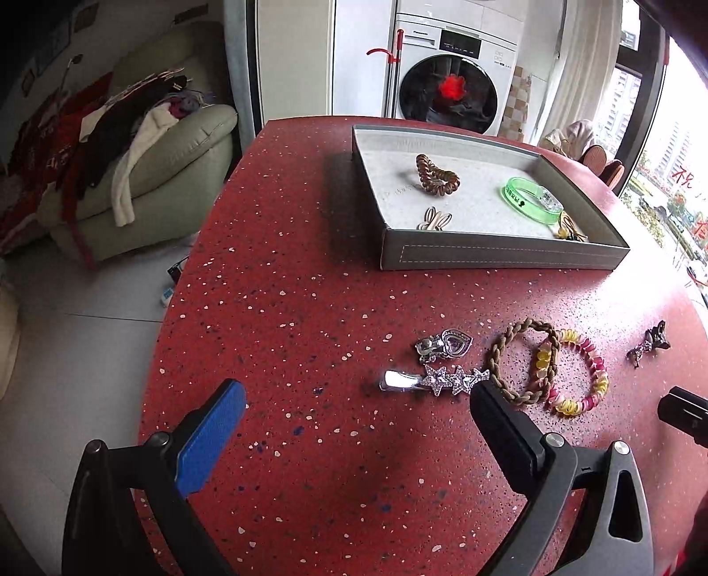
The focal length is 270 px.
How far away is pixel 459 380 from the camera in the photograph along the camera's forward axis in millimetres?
131

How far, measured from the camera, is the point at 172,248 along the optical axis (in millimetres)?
944

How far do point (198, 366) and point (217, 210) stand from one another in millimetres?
158

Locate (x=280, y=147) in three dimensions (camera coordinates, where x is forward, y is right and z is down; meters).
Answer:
(0.316, -0.103, -0.209)

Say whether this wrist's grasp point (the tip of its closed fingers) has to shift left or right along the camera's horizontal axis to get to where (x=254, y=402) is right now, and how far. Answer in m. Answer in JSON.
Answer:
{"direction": "left", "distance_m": 0.053}

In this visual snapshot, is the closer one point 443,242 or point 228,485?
point 228,485

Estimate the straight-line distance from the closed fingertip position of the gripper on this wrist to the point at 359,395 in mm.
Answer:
13

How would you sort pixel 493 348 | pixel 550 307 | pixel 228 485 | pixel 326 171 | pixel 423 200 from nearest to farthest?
1. pixel 228 485
2. pixel 493 348
3. pixel 550 307
4. pixel 423 200
5. pixel 326 171

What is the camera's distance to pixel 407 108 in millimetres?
1035

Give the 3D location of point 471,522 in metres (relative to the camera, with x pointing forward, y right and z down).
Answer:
(0.092, 0.056, 0.107)

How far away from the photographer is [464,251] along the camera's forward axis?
17.0cm

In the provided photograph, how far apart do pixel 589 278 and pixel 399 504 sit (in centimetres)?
25.9

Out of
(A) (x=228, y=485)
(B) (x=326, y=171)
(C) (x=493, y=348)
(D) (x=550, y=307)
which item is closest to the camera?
(A) (x=228, y=485)

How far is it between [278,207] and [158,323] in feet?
2.695

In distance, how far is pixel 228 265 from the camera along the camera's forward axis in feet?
0.603

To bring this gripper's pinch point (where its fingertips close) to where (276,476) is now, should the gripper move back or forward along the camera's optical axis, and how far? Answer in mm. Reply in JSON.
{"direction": "back", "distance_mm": 24}

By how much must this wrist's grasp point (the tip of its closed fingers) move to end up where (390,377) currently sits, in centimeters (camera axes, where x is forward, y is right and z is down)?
(0.1, 1.7, 0.2)

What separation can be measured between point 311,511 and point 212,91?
1373mm

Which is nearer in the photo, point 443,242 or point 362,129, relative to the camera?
point 443,242

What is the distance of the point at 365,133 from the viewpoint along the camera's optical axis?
281 millimetres

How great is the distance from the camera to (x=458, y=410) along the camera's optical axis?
0.424 feet

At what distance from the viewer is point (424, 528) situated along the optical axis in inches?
3.64

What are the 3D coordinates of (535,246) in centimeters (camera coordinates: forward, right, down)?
(16.9, 13.3, -4.2)

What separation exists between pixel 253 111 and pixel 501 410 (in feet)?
3.791

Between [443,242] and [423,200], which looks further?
[423,200]

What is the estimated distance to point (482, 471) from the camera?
10.8 centimetres

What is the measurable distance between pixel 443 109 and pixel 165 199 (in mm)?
1241
